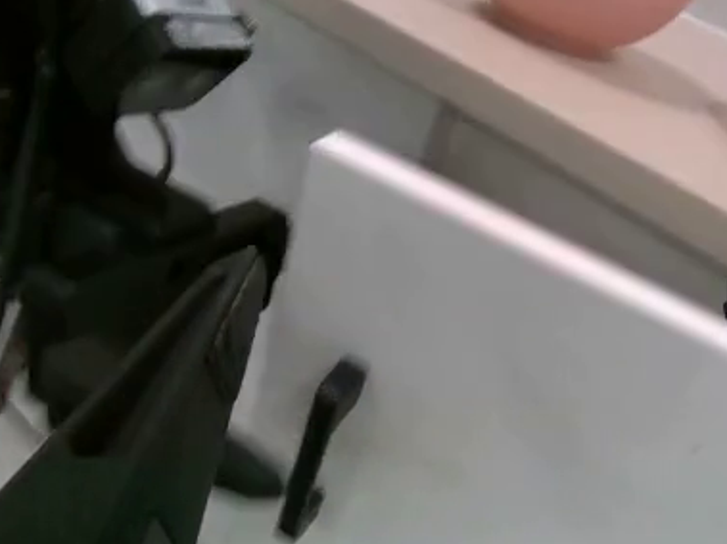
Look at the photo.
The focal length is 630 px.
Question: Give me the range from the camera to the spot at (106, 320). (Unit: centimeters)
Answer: approx. 21.4 cm

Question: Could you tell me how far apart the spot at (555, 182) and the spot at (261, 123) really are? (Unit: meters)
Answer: approx. 0.193 m

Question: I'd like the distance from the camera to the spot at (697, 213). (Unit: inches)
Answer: approx. 7.5 in

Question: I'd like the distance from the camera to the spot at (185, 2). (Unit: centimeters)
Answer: approx. 19.5 cm

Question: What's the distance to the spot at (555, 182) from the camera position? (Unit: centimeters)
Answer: approx. 23.6 cm

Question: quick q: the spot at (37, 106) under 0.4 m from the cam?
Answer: yes

